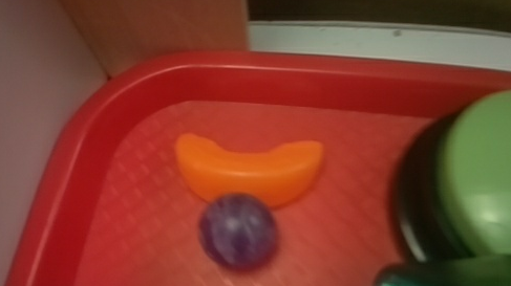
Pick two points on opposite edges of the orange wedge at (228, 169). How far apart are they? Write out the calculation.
True size ≈ 5.5 cm
Opposite edges: (178, 166), (316, 175)
Apparent size = sqrt((316 - 178)^2 + (175 - 166)^2) = 138 px
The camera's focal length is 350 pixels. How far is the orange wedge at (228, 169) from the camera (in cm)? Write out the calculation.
Depth = focal length * true size / apparent size = 350 * 5.5 / 138 = 13.9 cm
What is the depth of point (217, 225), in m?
0.114
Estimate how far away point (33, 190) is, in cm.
13.5
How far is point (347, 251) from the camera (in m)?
0.130
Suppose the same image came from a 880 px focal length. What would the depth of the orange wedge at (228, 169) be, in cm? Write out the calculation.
Depth = focal length * true size / apparent size = 880 * 5.5 / 138 = 35.1 cm
